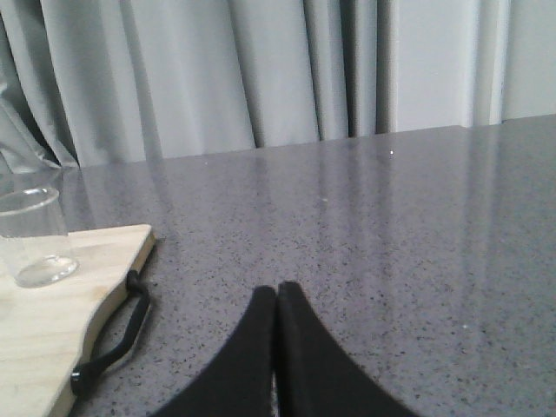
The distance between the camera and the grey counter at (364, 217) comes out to 41 cm.
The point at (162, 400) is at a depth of 22 cm.
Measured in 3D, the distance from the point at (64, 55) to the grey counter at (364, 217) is 52 cm.
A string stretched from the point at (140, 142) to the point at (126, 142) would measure 2 cm.
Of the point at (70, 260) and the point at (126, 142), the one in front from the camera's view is the point at (70, 260).
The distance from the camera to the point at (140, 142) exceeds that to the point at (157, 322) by 44 cm.
